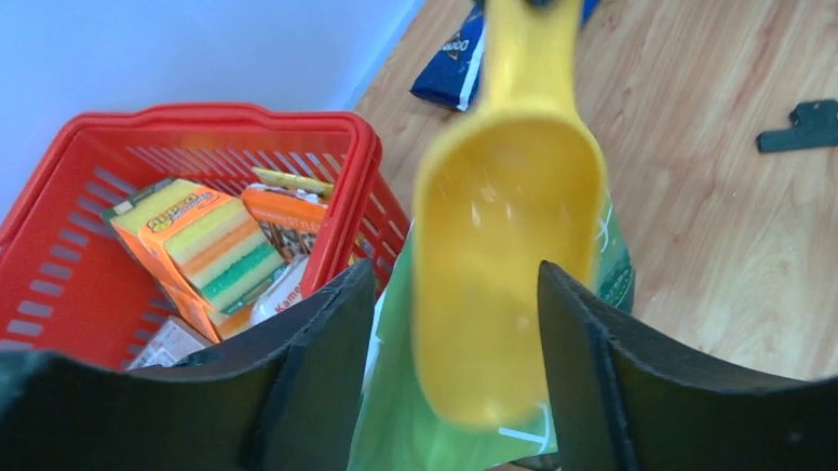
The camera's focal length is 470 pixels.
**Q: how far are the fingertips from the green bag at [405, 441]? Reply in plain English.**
Estimated at 104 mm.

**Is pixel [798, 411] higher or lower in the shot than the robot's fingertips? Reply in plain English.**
In the shot, pixel [798, 411] appears lower than the robot's fingertips.

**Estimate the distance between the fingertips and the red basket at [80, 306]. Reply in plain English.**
Roughly 439 mm.

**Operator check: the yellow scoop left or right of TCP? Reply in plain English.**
For the yellow scoop, it's right.

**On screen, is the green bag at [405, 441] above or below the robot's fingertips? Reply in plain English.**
The green bag at [405, 441] appears below the robot's fingertips in the photo.

